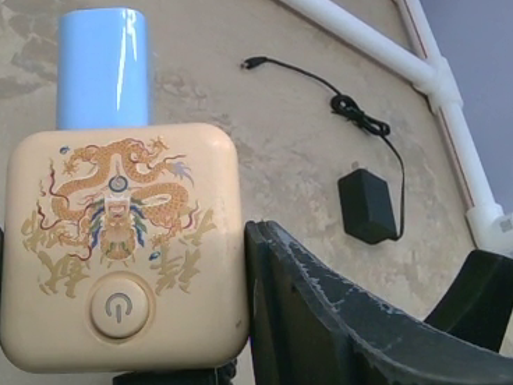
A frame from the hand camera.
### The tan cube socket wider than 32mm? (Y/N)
Y.

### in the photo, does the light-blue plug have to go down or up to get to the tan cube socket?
Down.

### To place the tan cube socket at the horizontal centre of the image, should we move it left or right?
Right.

